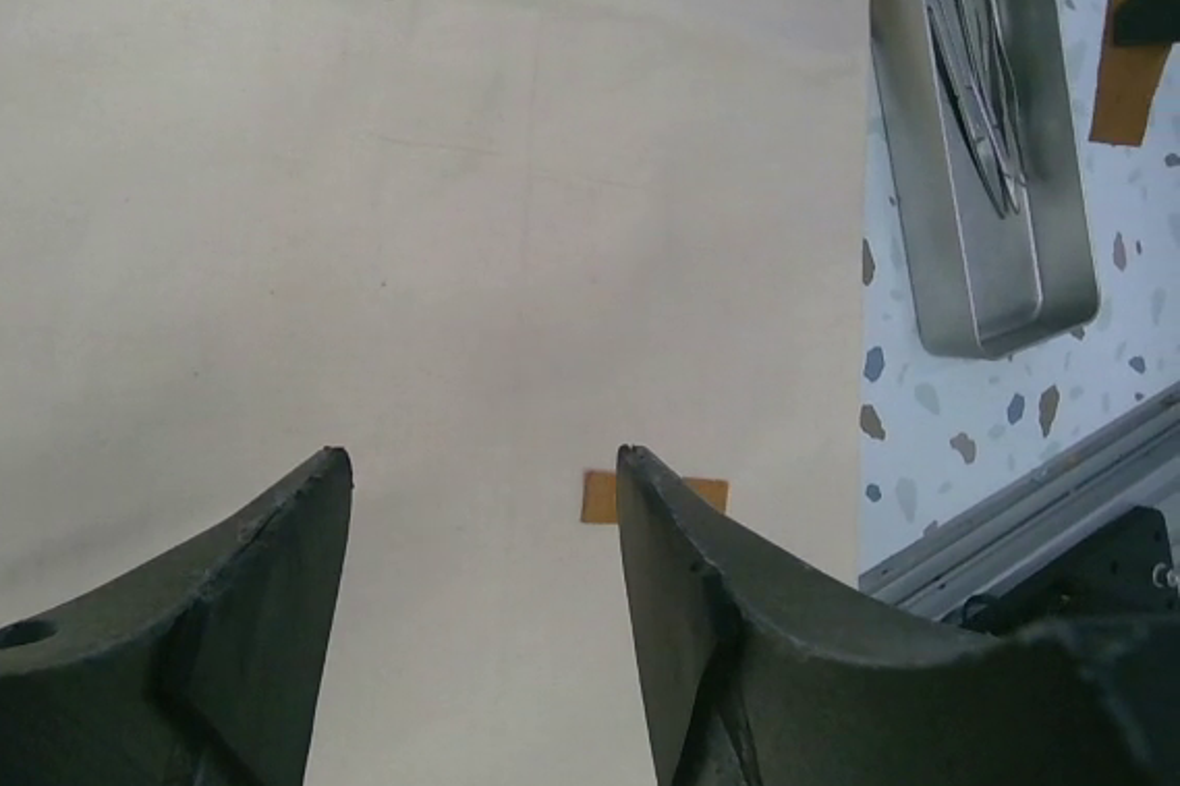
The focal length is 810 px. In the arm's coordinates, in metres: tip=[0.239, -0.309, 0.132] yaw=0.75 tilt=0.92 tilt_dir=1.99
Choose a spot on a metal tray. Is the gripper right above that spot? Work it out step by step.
Metal tray: pixel (1006, 283)
Where the gripper would land: (349, 406)
Offset right in the image: about 0.319 m
Offset up in the image: about 0.050 m
Image right, in the arm's axes = (cos(yaw), sin(yaw)) = (cos(0.75), sin(0.75)) = (0.732, 0.682)
Image up, in the arm's axes = (-sin(yaw), cos(yaw)) = (-0.682, 0.732)
Move = offset right * image right + offset up * image up = 0.319 * (0.732, 0.682) + 0.050 * (-0.682, 0.732) = (0.199, 0.254) m
Target = tip + move = (0.239, -0.309) + (0.199, 0.254) = (0.438, -0.055) m
Length of the move = sqrt(0.199^2 + 0.254^2) = 0.323 m
Lined up (within 0.02 m)? 0.323 >= 0.02, so no
